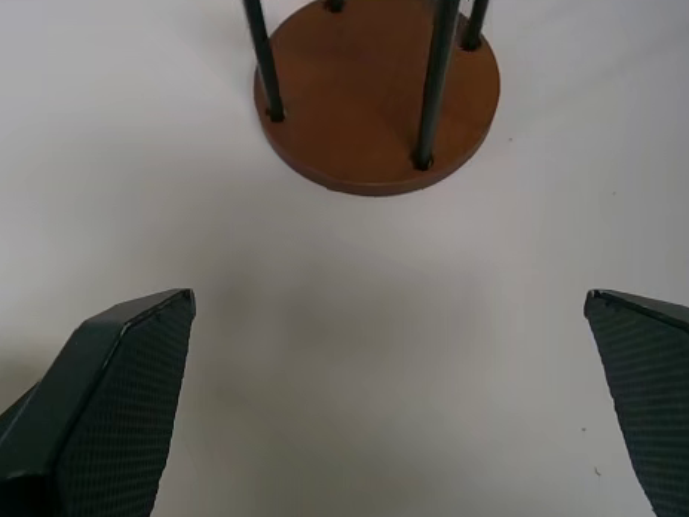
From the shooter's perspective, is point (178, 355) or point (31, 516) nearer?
point (31, 516)

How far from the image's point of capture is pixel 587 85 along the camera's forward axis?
255 millimetres

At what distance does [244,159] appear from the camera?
25.0cm

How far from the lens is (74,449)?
0.197 ft

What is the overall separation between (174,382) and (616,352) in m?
0.072

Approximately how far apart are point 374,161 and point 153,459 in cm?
17.4

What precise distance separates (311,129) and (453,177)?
0.062 metres

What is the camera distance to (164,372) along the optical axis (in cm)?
8.8

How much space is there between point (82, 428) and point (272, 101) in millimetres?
189

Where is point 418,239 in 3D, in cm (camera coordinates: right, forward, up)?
(2.9, 23.3, 0.7)

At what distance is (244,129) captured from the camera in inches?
10.03

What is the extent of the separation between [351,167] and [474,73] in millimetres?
68

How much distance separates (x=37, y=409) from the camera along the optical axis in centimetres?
6.3

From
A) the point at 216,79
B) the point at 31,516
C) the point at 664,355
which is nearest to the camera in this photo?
the point at 31,516

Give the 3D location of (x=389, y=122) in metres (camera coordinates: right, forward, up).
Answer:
(0.019, 0.244, 0.056)

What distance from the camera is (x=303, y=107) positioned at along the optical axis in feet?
0.817

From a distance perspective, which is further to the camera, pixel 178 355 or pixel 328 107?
pixel 328 107

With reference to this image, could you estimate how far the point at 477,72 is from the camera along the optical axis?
25.0 cm

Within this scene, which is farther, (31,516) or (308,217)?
(308,217)

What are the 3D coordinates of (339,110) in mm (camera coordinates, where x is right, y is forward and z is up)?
(-2, 248, 62)

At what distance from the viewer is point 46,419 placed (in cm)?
6.1

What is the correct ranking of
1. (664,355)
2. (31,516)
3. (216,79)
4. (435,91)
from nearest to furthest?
(31,516) → (664,355) → (435,91) → (216,79)

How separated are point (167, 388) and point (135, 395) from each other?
15 mm
